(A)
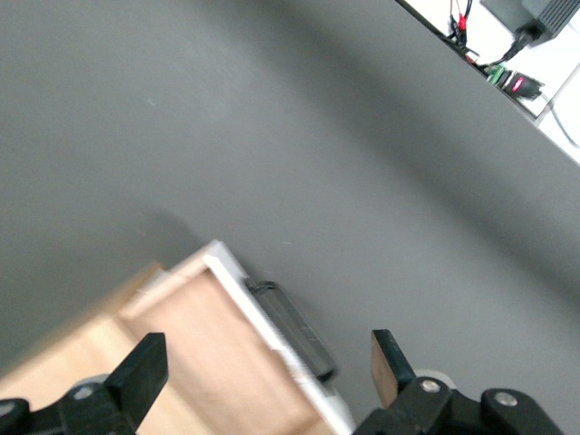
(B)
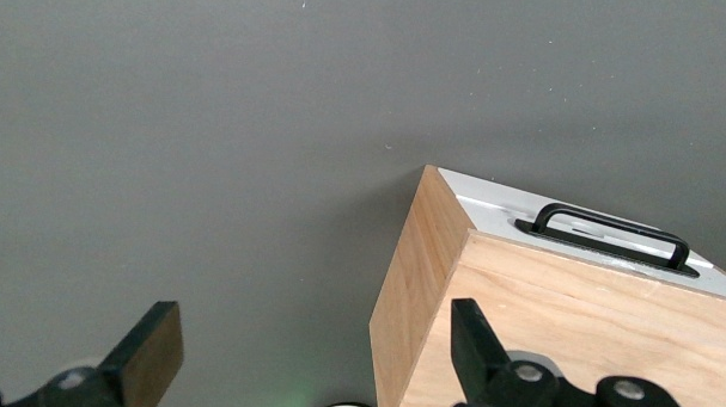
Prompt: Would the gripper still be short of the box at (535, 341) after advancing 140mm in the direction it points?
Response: Yes

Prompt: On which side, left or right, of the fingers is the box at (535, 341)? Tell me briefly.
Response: From what I can see, right.

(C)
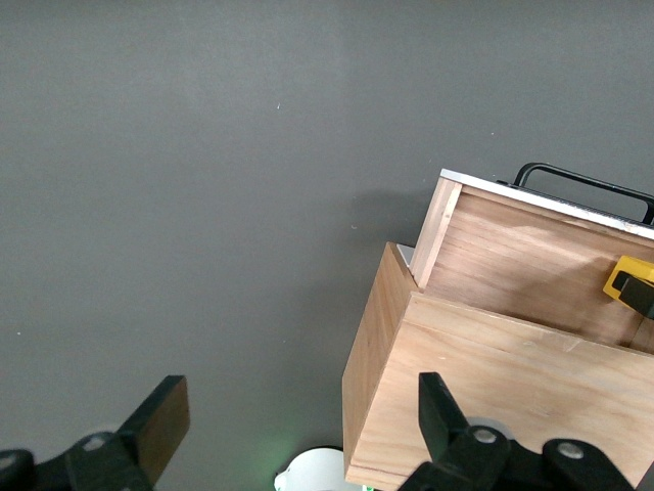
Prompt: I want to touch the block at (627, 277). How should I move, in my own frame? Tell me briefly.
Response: It needs 344mm to the right, 7mm up and 278mm forward.

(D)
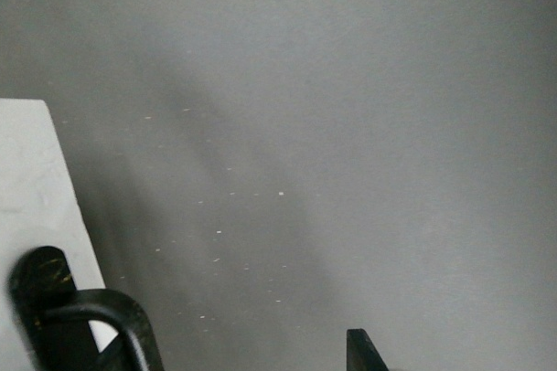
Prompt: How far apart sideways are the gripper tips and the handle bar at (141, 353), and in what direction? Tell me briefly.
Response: About 39mm to the left, I think.

